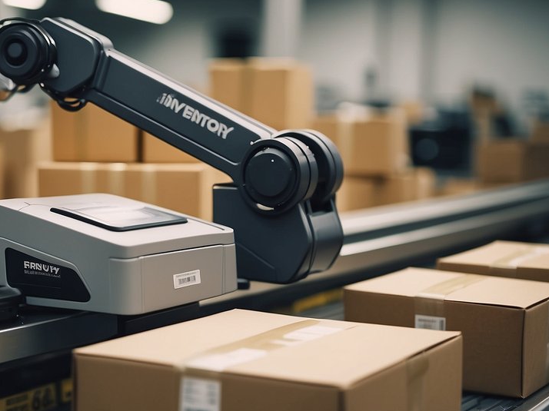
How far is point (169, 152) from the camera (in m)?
2.94
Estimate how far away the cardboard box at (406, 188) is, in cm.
578.1
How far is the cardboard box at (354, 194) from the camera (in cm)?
573.4
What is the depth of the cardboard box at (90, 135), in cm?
300.2
